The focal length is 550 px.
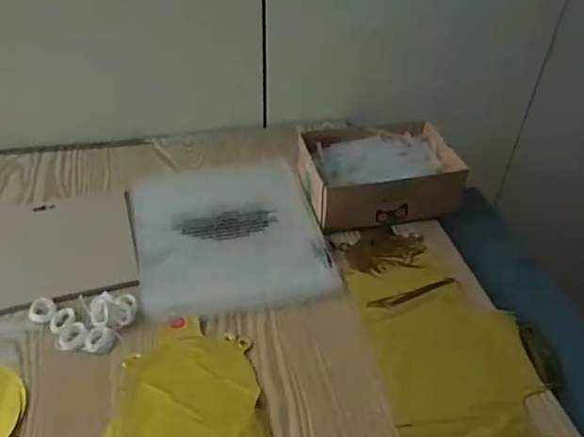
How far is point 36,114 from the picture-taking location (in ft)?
2.466

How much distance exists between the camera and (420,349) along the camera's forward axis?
1.842ft

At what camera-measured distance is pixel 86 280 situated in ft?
2.058

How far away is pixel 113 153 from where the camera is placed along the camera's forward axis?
0.802 m

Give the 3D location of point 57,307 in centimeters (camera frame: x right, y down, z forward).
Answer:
(-24.4, 9.3, 57.4)

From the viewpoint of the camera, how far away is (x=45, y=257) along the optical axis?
63.1cm

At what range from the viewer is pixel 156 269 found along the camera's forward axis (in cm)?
61.1

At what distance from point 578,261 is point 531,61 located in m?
0.597

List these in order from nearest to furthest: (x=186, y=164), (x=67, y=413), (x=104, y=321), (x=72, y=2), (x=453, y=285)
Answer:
(x=67, y=413) < (x=104, y=321) < (x=453, y=285) < (x=72, y=2) < (x=186, y=164)

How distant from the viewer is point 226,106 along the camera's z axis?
82.9cm

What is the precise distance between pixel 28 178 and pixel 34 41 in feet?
0.581

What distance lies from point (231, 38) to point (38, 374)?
0.498m

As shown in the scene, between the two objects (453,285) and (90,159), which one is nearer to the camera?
(453,285)

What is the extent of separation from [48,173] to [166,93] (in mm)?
196

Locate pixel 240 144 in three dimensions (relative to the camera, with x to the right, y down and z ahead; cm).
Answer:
(-7.8, -11.3, 84.3)

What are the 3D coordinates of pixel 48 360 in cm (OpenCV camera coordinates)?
(-23.2, 13.5, 52.6)

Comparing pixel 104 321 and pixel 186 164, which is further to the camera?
pixel 186 164

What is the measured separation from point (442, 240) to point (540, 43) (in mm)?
436

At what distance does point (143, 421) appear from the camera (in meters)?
0.483

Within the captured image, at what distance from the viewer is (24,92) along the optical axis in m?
0.735

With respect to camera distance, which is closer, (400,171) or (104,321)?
(104,321)

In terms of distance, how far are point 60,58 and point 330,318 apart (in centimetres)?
48.7

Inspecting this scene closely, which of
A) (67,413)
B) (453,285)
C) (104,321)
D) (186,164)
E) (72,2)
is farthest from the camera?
(186,164)
